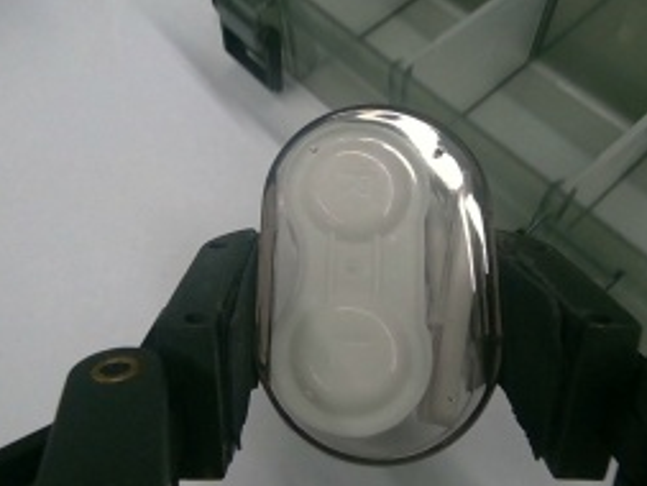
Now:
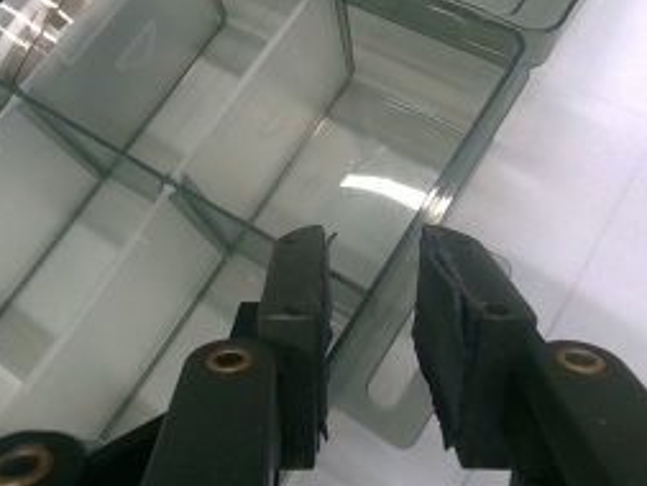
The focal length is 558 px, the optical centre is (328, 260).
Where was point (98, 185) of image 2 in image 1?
[523, 65]
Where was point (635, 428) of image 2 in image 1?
on the gripper
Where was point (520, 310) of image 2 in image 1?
on the gripper
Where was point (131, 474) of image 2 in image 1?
on the gripper
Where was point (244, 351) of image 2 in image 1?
on the gripper
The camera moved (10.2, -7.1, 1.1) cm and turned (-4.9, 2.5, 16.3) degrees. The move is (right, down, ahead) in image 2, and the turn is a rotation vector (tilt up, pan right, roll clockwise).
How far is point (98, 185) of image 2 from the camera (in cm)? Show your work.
Match in image 1: (523, 65)
Lens distortion: small
With the camera's turn undone = (523, 65) rotated by (4.9, -2.5, -16.3) degrees = (433, -32)
Parallax in x = 433 − 98 = 335 px
Pixels from centre = 433 − 328 = 105 px
Depth = (focal length × move right − pixels from centre × move ahead) ÷ parallax = (558 × 10.2 − 105 × 1.1) ÷ 335 = (5691.6 − 115.5) ÷ 335 = 5576.1 ÷ 335 = 16.6 cm
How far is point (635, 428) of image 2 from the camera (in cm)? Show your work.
Match in image 1: it moves with the camera, so can't triangulate
Depth by eye ≈ 5.6 cm
